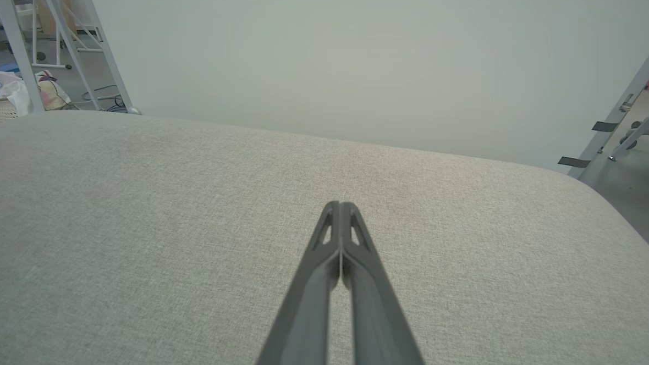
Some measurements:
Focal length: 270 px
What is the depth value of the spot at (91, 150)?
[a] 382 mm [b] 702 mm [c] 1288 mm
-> a
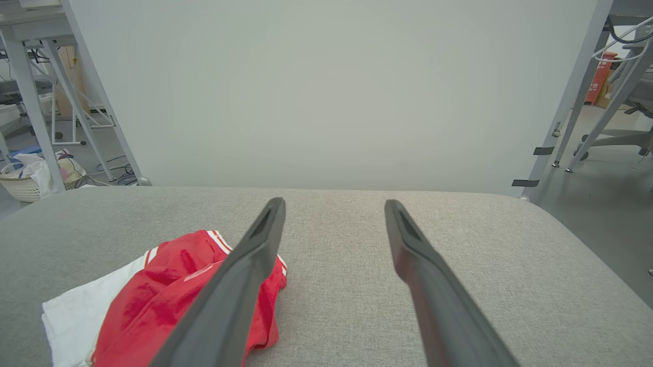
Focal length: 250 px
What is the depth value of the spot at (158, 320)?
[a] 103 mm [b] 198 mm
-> b
